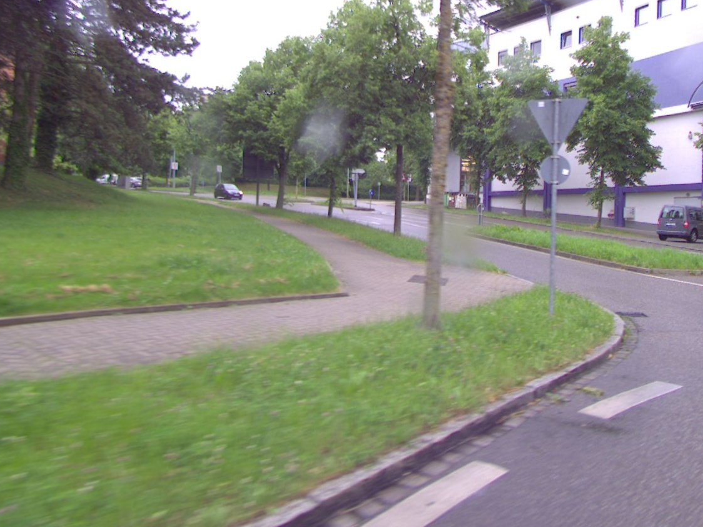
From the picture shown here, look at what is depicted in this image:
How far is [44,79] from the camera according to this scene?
93.8 ft

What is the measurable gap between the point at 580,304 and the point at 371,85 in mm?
12605

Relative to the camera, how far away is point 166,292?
788 cm

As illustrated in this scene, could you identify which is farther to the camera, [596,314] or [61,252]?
[61,252]

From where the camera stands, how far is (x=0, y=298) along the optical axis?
21.6 ft

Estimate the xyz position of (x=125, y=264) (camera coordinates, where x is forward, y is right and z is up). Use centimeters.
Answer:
(884, -315, -1)

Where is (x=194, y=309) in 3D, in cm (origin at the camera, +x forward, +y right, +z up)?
(761, -188, -53)

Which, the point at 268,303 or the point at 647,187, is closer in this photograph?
the point at 268,303

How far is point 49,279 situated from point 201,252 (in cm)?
338

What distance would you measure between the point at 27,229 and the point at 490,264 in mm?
11013

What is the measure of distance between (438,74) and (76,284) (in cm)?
475

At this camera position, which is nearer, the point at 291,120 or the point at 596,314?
the point at 596,314

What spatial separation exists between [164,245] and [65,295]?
14.0 feet

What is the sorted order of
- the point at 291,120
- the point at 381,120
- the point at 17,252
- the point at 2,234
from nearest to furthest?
1. the point at 17,252
2. the point at 2,234
3. the point at 381,120
4. the point at 291,120

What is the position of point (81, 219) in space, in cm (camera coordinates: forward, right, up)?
(1683, -720, 116)

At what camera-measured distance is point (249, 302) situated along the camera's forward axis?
27.8 feet

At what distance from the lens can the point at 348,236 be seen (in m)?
22.6

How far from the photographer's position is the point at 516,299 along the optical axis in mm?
9792

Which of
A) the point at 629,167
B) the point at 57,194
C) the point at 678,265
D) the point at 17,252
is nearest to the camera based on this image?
the point at 17,252

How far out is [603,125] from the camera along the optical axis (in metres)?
35.9

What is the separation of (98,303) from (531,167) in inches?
1661

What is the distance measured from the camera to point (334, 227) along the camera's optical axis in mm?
25400

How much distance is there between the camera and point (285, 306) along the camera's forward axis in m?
8.33
